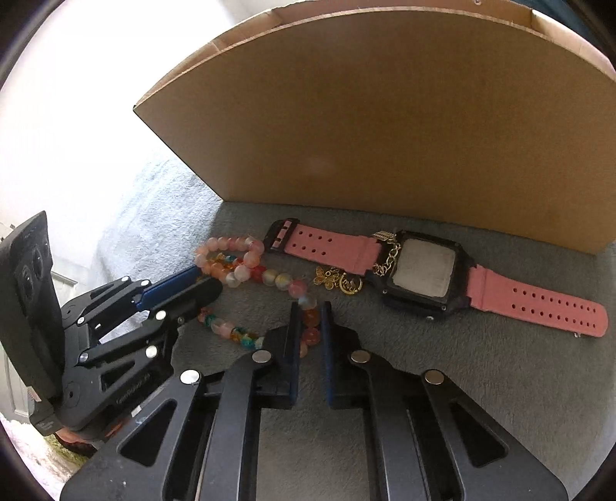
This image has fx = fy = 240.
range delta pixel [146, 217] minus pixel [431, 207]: 13.4 centimetres
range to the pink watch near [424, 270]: 11.4 centimetres
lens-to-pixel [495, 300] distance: 9.9 centimetres
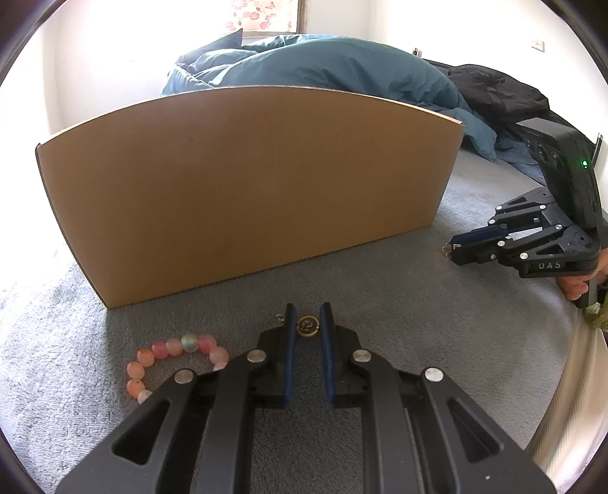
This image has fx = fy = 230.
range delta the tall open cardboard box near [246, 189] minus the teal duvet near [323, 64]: -29.4 centimetres
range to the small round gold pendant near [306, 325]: 12.5 centimetres
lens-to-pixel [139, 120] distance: 6.6 centimetres
